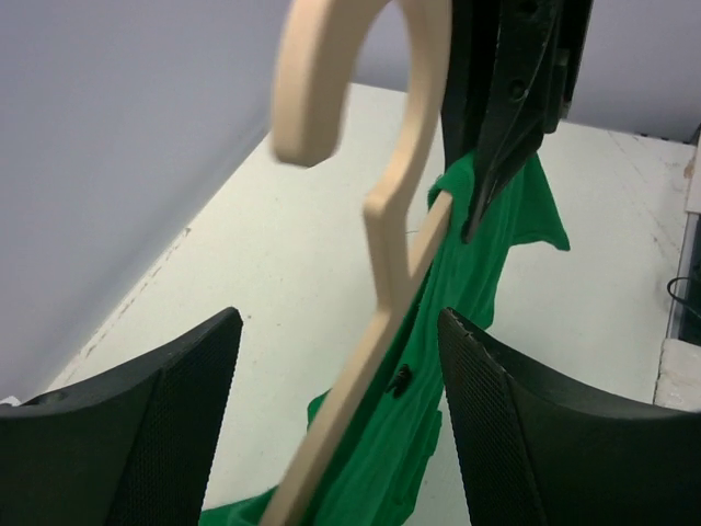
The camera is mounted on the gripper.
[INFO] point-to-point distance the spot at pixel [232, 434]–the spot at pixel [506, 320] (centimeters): 36.9
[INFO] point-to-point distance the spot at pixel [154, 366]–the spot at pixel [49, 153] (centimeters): 58.8
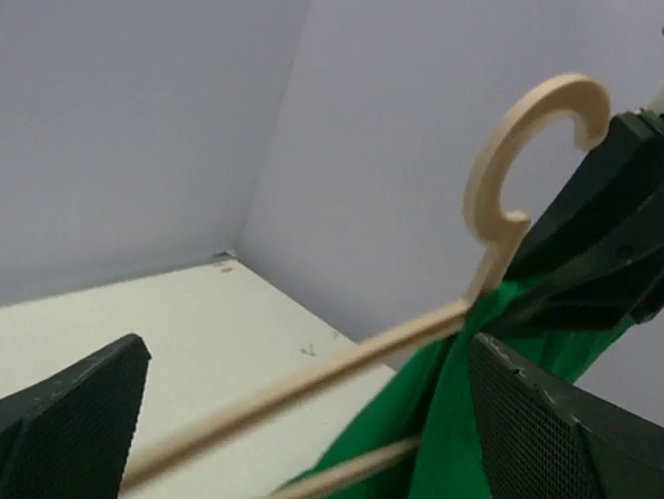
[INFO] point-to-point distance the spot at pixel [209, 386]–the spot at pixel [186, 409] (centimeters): 5.6
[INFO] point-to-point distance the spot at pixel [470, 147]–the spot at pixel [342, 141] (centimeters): 22.4
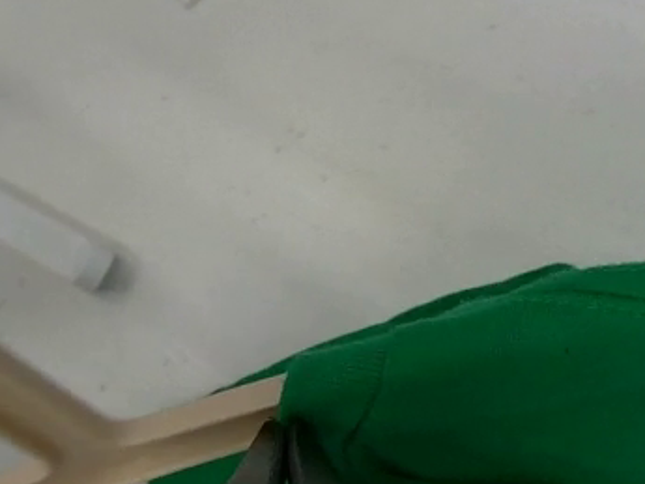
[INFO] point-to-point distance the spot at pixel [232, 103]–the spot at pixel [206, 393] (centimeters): 18.2
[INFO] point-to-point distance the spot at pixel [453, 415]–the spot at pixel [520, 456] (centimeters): 2.2
